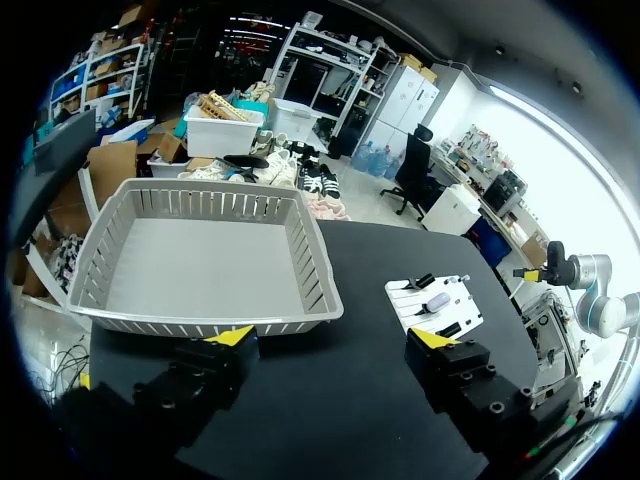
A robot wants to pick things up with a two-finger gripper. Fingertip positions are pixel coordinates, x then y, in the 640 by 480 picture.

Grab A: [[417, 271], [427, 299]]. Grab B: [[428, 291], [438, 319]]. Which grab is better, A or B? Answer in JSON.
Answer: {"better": "B", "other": "finger_hits_object"}

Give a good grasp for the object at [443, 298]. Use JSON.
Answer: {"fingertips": [[427, 296], [438, 316]]}

